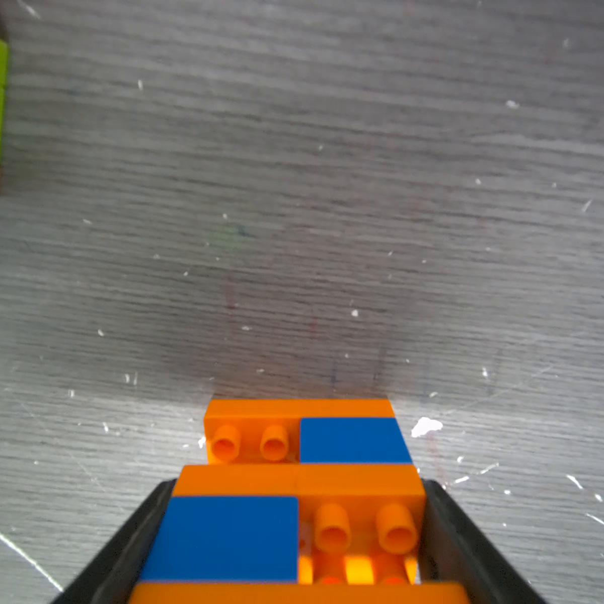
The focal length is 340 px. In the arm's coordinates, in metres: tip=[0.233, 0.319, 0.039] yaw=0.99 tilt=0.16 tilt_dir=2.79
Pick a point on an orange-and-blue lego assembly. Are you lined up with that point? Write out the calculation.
Orange-and-blue lego assembly: at (273, 527)
Where the gripper would land: (311, 496)
Gap right in the picture ~ -0.007 m
Gap up in the picture ~ 0.009 m, after correcting for the viewing angle (in raw pixels, the point is below the landing spot)
Picture right, in the arm's axes = (cos(yaw), sin(yaw)) = (cos(0.99), sin(0.99)) = (0.549, 0.836)
Picture up, in the arm's axes = (-sin(yaw), cos(yaw)) = (-0.836, 0.549)
Move = gap right * picture right + gap up * picture up = -0.007 * (0.549, 0.836) + 0.009 * (-0.836, 0.549) = (-0.011, -0.001) m
Target = tip + move = (0.233, 0.319) + (-0.011, -0.001) = (0.222, 0.318) m
Distance to move = sqrt((-0.011)**2 + (-0.001)**2) = 0.011 m
Lined up (within 0.02 m)? 0.011 < 0.02, so yes
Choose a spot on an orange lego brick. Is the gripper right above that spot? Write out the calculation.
Orange lego brick: at (249, 429)
Where the gripper would land: (311, 496)
Gap right in the picture ~ -0.021 m
Gap up in the picture ~ 0.008 m
Picture right, in the arm's axes = (cos(yaw), sin(yaw)) = (cos(0.99), sin(0.99)) = (0.549, 0.836)
Picture up, in the arm's axes = (-sin(yaw), cos(yaw)) = (-0.836, 0.549)
Move = gap right * picture right + gap up * picture up = -0.021 * (0.549, 0.836) + 0.008 * (-0.836, 0.549) = (-0.018, -0.013) m
Target = tip + move = (0.233, 0.319) + (-0.018, -0.013) = (0.215, 0.306) m
Distance to move = sqrt((-0.018)**2 + (-0.013)**2) = 0.022 m
Lined up (within 0.02 m)? 0.022 >= 0.02, so no
